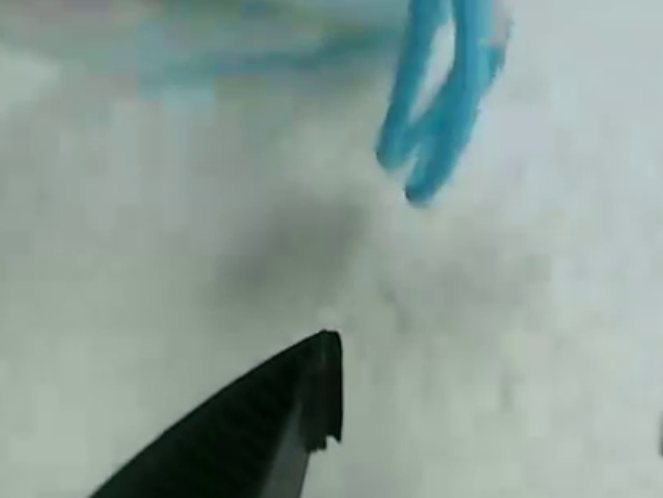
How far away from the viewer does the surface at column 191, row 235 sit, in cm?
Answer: 25.1 centimeters from the camera.
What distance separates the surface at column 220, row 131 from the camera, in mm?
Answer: That's 262 millimeters.
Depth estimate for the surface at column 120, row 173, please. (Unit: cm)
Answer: Looks like 26.8 centimeters.
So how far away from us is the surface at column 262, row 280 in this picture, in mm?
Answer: About 238 millimeters.
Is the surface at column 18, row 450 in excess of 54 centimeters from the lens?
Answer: No
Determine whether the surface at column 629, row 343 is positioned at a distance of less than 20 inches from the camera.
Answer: Yes
